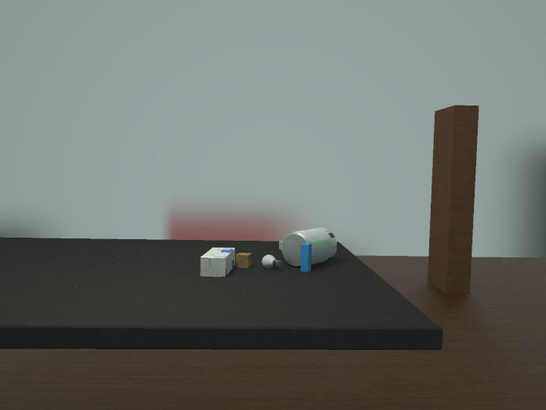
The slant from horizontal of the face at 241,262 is 90°.
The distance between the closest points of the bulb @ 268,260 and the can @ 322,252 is 1.0 in.
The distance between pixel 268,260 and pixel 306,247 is 3.3 in.
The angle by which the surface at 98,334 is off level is 90°.
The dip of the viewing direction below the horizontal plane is 4°.
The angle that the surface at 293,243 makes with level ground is 90°.
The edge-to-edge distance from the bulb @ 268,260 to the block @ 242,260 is 1.0 in.
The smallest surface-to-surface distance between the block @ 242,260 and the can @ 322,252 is 2.5 in.
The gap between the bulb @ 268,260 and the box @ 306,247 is 1.5 in.
